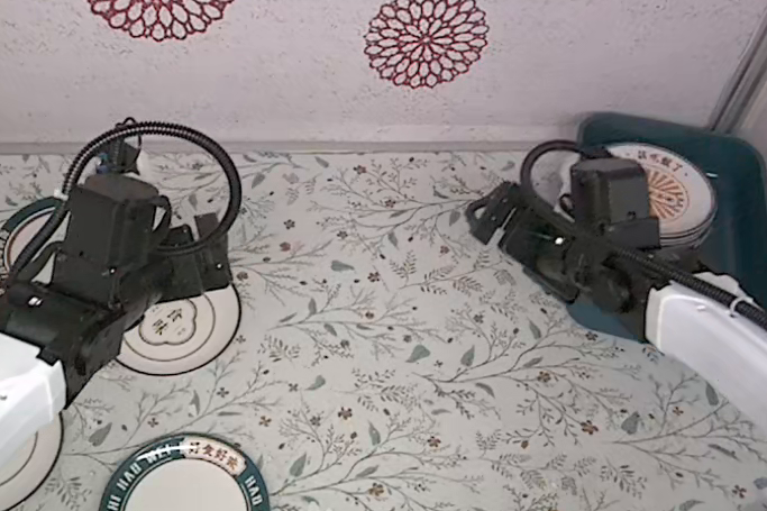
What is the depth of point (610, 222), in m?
0.708
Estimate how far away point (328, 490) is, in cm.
91.1
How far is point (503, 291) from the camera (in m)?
1.089
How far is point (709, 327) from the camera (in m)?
0.590
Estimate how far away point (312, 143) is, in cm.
128.8
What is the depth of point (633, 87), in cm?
122.3
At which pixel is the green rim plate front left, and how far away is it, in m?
(182, 493), 0.907 m
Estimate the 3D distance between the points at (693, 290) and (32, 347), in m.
0.478
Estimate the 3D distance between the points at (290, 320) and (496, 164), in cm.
41.5
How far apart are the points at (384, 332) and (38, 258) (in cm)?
53.0
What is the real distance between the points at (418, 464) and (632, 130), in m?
0.612
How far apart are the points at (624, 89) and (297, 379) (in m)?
0.659
